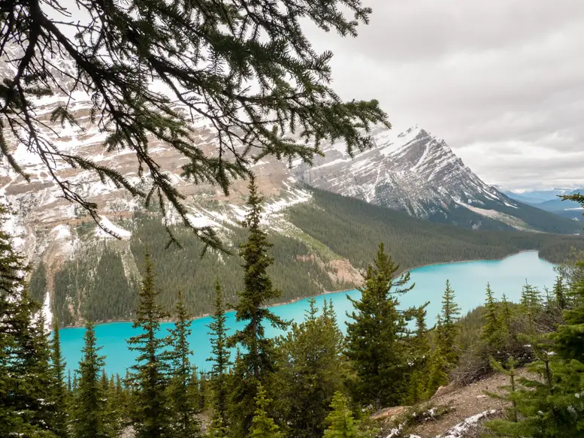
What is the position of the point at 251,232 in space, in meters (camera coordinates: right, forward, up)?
(-1.79, 16.91, -0.68)

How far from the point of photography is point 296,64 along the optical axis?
10.9 ft

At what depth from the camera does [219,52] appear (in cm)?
330

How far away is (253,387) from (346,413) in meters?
8.46

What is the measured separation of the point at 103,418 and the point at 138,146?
15.2m

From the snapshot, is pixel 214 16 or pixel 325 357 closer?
pixel 214 16

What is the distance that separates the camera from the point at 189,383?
31.7m

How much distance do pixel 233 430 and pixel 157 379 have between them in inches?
257

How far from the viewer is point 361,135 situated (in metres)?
4.23

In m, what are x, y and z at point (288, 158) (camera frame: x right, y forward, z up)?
(-0.02, 4.37, 0.70)

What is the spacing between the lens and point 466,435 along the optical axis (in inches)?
350

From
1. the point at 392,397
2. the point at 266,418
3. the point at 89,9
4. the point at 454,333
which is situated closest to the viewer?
the point at 89,9

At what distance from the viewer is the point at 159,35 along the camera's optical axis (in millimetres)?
3697

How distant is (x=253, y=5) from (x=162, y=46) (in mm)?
1062

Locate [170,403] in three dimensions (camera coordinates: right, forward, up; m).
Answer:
(-5.51, 16.71, -8.53)

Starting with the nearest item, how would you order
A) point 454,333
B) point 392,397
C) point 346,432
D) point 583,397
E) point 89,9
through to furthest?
point 583,397, point 89,9, point 346,432, point 392,397, point 454,333

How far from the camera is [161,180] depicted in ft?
14.8

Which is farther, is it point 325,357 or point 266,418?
point 325,357

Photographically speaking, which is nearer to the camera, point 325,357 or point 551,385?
point 551,385

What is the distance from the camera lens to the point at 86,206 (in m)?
5.03

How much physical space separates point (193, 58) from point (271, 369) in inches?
625

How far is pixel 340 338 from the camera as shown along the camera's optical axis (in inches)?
1104

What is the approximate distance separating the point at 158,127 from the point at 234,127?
1076 mm
